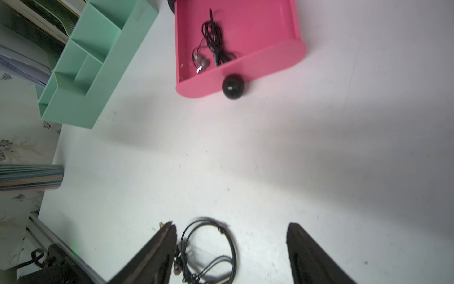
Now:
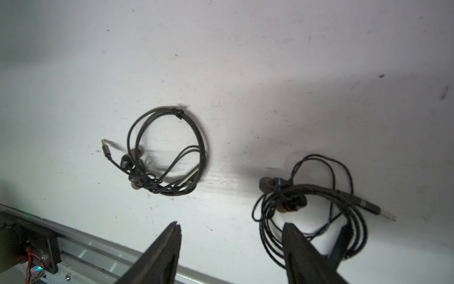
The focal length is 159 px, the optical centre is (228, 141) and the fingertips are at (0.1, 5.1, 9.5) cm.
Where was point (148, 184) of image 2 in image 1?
[188, 279]
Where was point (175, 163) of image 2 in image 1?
[212, 266]
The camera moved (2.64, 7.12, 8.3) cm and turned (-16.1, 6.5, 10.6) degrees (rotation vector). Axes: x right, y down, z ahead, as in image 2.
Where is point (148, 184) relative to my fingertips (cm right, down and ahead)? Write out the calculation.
Same point in image 1: (188, 279)
Lens distortion: small
Corrected for the turn = (188, 279) rotated by (16.1, -6.5, -10.6) degrees = (196, 222)
Parallax in x = 196 - 148 = 48 px
Pixels from centre = 196 - 228 = -32 px
Depth = (focal length × move right - pixels from centre × move ahead) / parallax = (159 × 2.64 - (-32) × 8.3) / 48 = (419.76 - (-265.6)) / 48 = 685.36 / 48 = 14.3 cm
Right of the camera ≈ -7.2 cm
Down from the camera ≈ 3.7 cm
Offset = (right, down, depth) - fingertips = (-7.2, 3.7, 14.3) - (0.1, 5.1, 9.5) = (-7.3, -1.4, 4.8) cm
Between the fingers? no
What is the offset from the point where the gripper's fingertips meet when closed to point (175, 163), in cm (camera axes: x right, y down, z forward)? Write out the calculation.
Same point in image 1: (212, 266)
Lens distortion: small, but non-square pixels can throw off triangulation
Estimated depth ≈ 15.0 cm
Right of the camera ≈ -4.9 cm
Down from the camera ≈ 1.9 cm
Offset = (right, down, depth) - fingertips = (-4.9, 1.9, 15.0) - (0.1, 5.1, 9.5) = (-5.0, -3.2, 5.5) cm
Between the fingers? no
